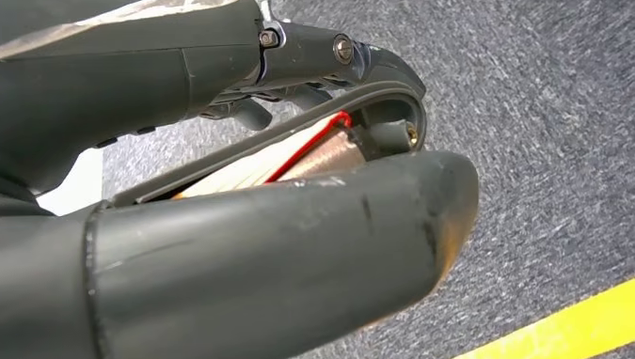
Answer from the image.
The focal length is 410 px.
A straight line from the surface at [623, 98] to the surface at [429, 12] would be 41 cm long.
Going straight from the surface at [484, 229] to the surface at [612, 101] covers 26 cm.
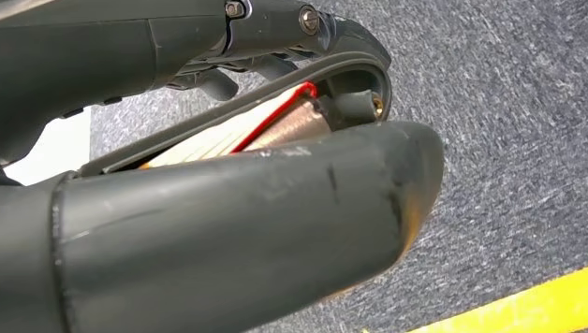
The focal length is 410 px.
A straight line from the surface at [547, 195] to the surface at [551, 101] would be 14 cm long.
Going straight from the surface at [460, 261] to the surface at [477, 139] covers 19 cm.
